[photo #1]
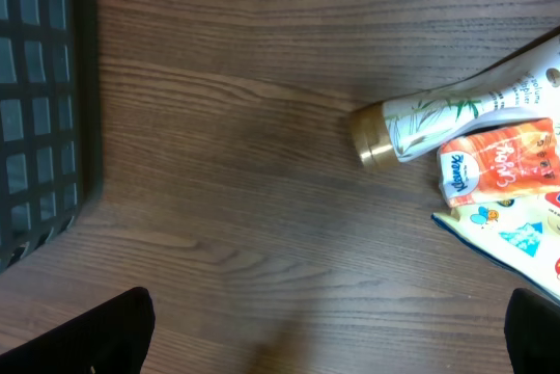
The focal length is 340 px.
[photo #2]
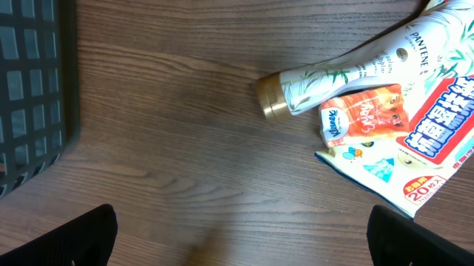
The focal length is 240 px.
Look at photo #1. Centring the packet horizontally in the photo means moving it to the left.
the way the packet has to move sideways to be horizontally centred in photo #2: left.
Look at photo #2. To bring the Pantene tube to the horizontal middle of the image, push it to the left.
